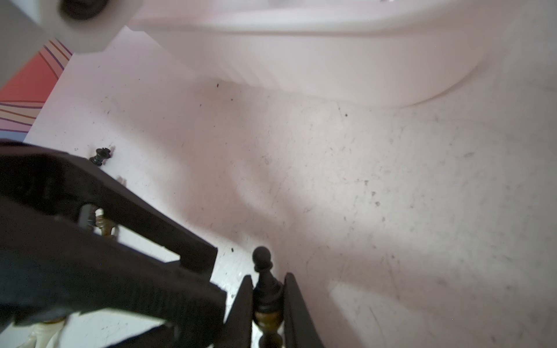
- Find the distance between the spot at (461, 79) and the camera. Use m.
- I'd estimate 0.096 metres.
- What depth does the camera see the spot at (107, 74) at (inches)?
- About 12.2 inches from the camera.
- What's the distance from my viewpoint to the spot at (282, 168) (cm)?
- Depth: 12.7 centimetres.
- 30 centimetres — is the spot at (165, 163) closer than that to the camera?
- yes
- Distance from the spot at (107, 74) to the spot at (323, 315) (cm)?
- 41.4 centimetres or so.
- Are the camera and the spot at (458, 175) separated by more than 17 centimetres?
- no
